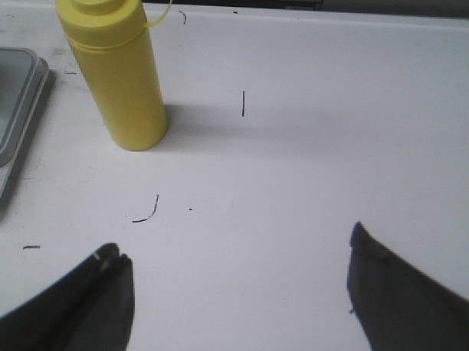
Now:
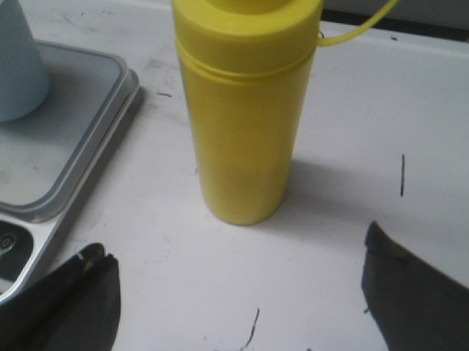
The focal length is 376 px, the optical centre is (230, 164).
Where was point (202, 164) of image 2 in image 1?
[102, 109]
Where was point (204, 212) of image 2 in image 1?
[114, 147]
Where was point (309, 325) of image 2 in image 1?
[190, 198]
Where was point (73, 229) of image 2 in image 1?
[21, 174]
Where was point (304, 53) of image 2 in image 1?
[138, 31]
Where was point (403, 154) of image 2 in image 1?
[243, 91]
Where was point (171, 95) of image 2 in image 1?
[75, 73]
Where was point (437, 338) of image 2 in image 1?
on the gripper
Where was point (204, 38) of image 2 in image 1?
[80, 30]
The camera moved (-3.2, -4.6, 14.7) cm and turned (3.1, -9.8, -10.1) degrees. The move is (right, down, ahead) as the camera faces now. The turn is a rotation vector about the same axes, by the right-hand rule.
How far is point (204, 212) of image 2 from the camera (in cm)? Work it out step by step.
Match in image 1: (114, 147)
Lens distortion: small
Without the rotation = (114, 147) rotated by (-3.1, 9.8, 10.1) degrees = (184, 154)
Shift in y = 154 - 212 = -58 px
Pixels from centre = 154 - 164 = -10 px
Depth = (focal length × move down - pixels from centre × move ahead) / shift = (376 × (-4.6) - (-10) × 14.7) / (-58) = (-1729.6 - (-147)) / (-58) = -1582.6 / (-58) = 27.3 cm
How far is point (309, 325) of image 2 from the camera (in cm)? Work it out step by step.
Match in image 1: (190, 198)
Lens distortion: small
Without the rotation = (190, 198) rotated by (-3.1, 9.8, 10.1) degrees = (247, 216)
Shift in y = 216 - 325 = -109 px
Pixels from centre = 216 - 164 = 52 px
Depth = (focal length × move down - pixels from centre × move ahead) / shift = (376 × (-4.6) - 52 × 14.7) / (-109) = (-1729.6 - 764.4) / (-109) = -2494 / (-109) = 22.9 cm
